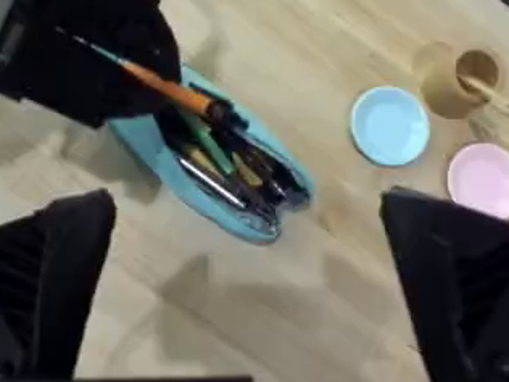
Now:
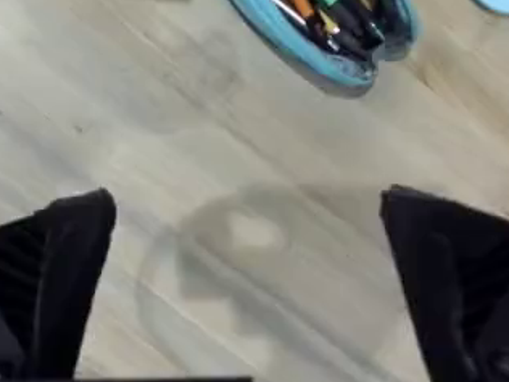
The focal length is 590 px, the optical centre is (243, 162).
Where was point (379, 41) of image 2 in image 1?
[281, 197]
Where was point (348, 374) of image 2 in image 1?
out of view
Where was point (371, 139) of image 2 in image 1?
[282, 285]
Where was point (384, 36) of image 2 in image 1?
[285, 193]
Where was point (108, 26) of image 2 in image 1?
[31, 194]
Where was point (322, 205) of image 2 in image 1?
[241, 352]
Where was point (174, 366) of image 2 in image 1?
out of view
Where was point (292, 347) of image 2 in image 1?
out of view
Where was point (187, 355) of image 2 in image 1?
out of view
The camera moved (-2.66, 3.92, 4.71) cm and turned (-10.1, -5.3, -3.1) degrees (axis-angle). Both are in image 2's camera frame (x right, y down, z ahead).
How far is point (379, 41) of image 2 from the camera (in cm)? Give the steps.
Same point in image 1: (281, 197)
Lens distortion: small
Without the rotation = (281, 197) rotated by (10.1, 5.3, 3.1) degrees = (338, 96)
Disparity in y = 96 - 41 = 55 px
Pixels from centre = 96 - 162 = -66 px
Depth = (focal length · move down - pixels from centre · move ahead) / disparity = (590 · 3.92 - (-66) · 4.71) / 55 = (2312.8 - (-310.86)) / 55 = 2623.66 / 55 = 47.7 cm
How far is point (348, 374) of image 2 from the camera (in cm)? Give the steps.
Same point in image 1: out of view, so can't triangulate
Estimated depth ≈ 50.6 cm
